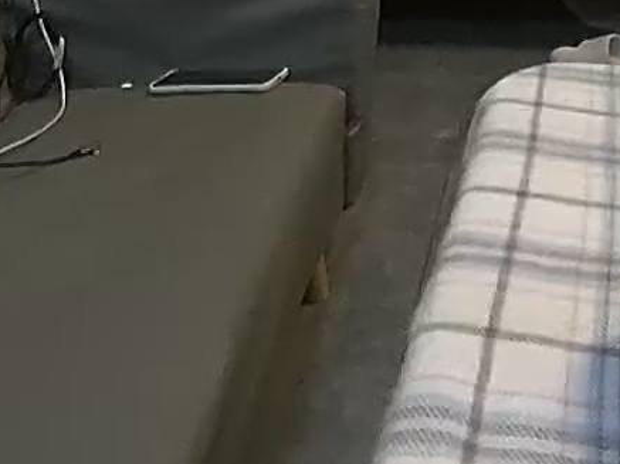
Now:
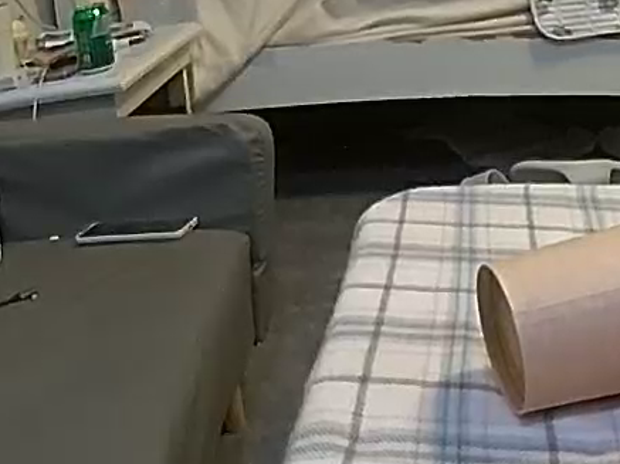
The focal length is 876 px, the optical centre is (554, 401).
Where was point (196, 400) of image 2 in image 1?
[271, 283]
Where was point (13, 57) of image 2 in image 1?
out of view
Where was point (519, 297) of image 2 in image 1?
out of view
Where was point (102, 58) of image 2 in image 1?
out of view
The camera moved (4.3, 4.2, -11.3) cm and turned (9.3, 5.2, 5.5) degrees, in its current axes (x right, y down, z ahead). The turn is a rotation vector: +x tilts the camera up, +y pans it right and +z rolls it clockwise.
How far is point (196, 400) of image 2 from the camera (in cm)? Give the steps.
In image 1: (271, 283)
Lens distortion: too large to triangulate
Depth ≈ 83.4 cm
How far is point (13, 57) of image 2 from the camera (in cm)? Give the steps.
In image 1: out of view, so can't triangulate
Depth ≈ 125.7 cm
